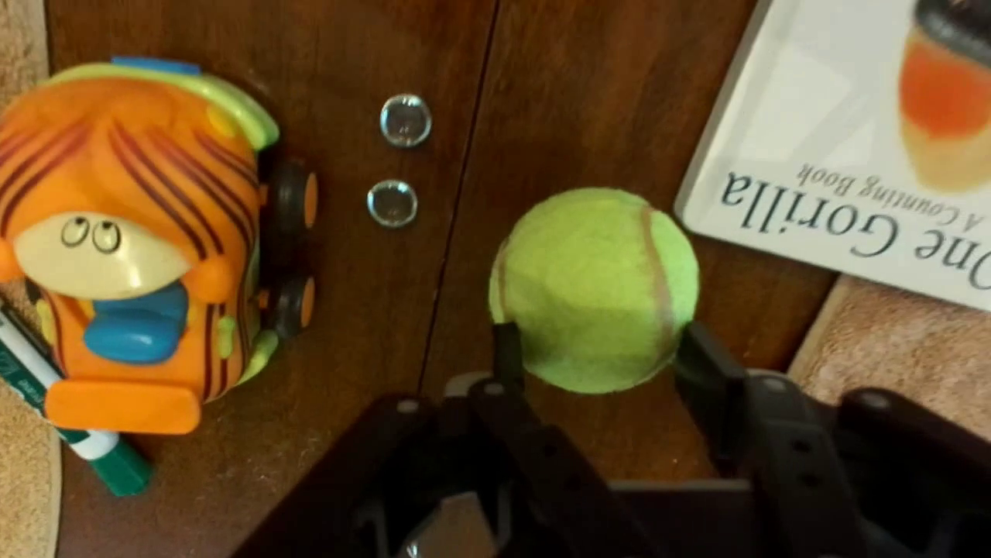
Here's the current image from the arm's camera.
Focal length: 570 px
Q1. In a horizontally flipped copy of this image, which side of the green ball would the orange toy car be on, right or left?
A1. Right

Q2. From the camera's view, which of left or right makes the statement 'the green ball lies to the ___ of the orange toy car' true?
A2. Right

